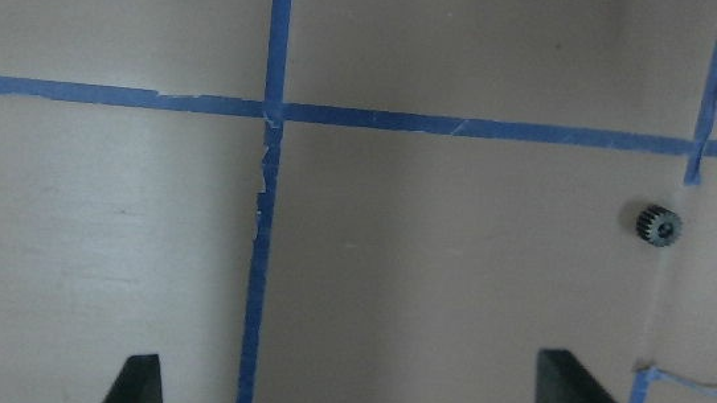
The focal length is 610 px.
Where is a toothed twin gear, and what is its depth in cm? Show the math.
Position in the image: (659, 225)
Edge pixels: (640, 215), (678, 237)
Size in the image = √((678 − 640)² + (237 − 215)²) = 44 px
Actual size ≈ 2.7 cm
Depth = focal length × actual size ÷ size in the image = 610 × 2.7 ÷ 44 = 37.4 cm
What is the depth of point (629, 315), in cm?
36.5
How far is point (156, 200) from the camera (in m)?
0.343
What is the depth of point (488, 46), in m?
0.333
